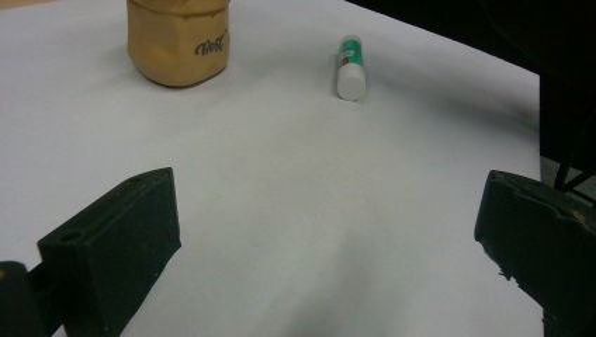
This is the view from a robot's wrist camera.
**Question:** Of the cup @ [177, 42] and the green-and-white glue stick @ [350, 66], which lies nearer to the camera?
**Answer:** cup

**Question:** Quick one: the point at [426, 139] nearer the lens than the point at [217, 313]? Yes or no?
**Answer:** No.

**Question:** How much distance separates the camera from the point at [444, 200] (centimetres)?
**Answer:** 22

